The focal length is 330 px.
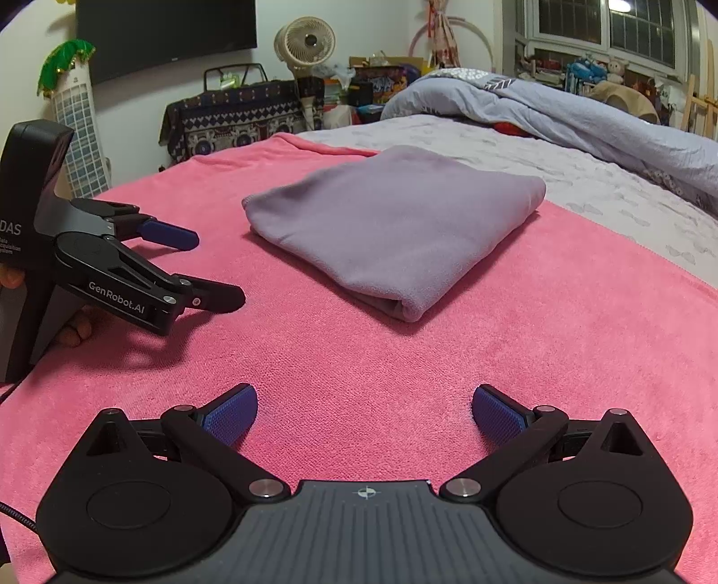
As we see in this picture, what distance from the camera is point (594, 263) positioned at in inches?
9.74

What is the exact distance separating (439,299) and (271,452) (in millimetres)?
131

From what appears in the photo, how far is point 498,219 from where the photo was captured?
0.234 metres

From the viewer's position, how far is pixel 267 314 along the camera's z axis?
193mm

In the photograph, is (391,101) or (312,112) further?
(312,112)

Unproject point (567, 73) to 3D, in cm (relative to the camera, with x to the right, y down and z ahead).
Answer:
(158.8, -184.9, 179.3)

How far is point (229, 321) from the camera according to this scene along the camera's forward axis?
7.41 inches

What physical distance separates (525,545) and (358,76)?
201.8 cm

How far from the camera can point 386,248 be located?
0.212 meters

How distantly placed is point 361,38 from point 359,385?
7.912 feet

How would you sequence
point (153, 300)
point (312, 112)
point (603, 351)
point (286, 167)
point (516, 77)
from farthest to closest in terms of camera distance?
1. point (516, 77)
2. point (312, 112)
3. point (286, 167)
4. point (603, 351)
5. point (153, 300)

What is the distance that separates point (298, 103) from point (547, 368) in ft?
5.299

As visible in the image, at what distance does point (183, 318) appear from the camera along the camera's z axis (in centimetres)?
18.9

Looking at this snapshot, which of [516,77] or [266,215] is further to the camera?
[516,77]

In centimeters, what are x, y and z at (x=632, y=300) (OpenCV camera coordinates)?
(21.4, -0.6, 20.6)

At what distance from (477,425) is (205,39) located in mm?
1737

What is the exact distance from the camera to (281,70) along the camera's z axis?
1.421 metres

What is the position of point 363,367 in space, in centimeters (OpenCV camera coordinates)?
(-0.1, 2.9, 16.2)

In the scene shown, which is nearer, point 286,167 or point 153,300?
point 153,300

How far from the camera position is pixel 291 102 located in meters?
1.337

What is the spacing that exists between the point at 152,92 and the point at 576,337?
1.701m

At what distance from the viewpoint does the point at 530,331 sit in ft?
0.594

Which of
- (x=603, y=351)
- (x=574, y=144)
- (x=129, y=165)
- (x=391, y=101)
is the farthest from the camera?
(x=129, y=165)
